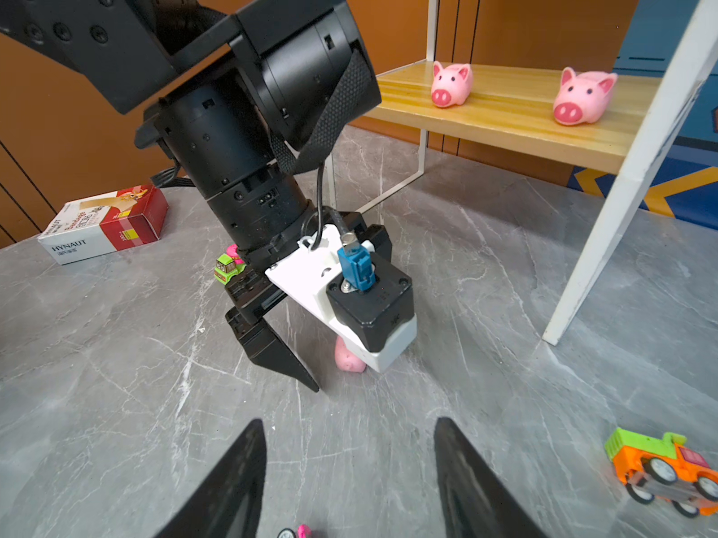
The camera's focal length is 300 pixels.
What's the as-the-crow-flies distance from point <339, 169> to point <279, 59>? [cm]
44 cm
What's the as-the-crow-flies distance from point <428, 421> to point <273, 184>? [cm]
20 cm
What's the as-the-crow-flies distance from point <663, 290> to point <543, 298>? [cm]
12 cm
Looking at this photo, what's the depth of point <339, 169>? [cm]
57 cm
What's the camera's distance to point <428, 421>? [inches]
9 in
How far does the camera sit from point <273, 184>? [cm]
18 cm
